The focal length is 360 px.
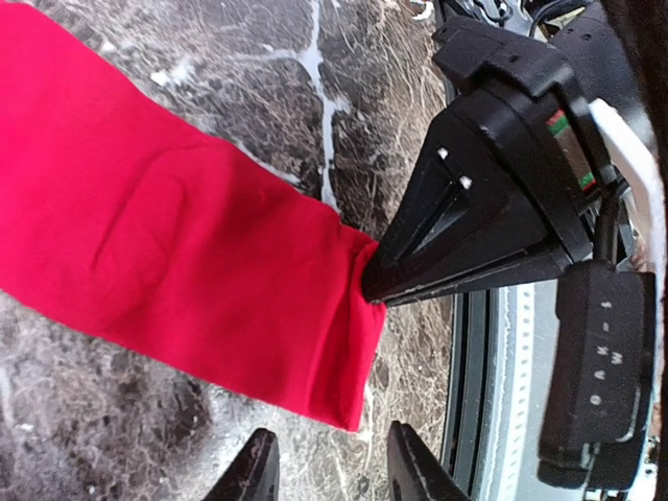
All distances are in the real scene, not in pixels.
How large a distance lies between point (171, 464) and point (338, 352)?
3.00 inches

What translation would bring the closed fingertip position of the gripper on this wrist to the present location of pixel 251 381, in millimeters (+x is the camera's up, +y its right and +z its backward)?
(7, -28, -26)

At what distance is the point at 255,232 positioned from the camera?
12.4 centimetres

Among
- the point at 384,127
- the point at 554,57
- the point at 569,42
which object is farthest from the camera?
the point at 384,127

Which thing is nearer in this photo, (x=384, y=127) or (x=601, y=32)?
(x=601, y=32)

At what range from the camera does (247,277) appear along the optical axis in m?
0.120

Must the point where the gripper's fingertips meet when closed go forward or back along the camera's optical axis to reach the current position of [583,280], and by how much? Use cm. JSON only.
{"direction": "back", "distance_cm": 2.5}

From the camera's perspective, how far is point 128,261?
3.74 inches

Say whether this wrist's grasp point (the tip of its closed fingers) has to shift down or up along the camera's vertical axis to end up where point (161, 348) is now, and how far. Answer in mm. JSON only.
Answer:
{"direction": "up", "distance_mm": 22}

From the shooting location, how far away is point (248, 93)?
13.4cm

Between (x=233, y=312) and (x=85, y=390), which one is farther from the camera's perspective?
(x=233, y=312)

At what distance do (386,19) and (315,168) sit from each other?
13.9cm

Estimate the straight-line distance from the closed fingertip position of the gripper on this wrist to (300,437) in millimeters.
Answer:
45

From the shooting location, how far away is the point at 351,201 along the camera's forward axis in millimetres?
159

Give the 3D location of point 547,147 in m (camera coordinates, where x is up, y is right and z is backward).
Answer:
(0.025, 0.053, -0.072)

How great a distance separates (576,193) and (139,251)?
0.125 metres

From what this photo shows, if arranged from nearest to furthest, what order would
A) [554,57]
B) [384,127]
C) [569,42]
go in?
[554,57], [569,42], [384,127]

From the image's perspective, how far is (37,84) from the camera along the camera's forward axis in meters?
0.080

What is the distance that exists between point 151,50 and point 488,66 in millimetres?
116

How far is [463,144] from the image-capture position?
111mm

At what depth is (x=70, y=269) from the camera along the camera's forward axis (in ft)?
0.279

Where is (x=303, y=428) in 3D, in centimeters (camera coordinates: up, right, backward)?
(-6.9, -0.9, -12.9)

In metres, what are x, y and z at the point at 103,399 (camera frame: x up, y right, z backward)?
(-0.045, -0.068, -0.089)

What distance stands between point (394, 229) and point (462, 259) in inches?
1.49

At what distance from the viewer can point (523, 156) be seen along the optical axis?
0.075m

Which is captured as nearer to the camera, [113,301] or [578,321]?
[578,321]
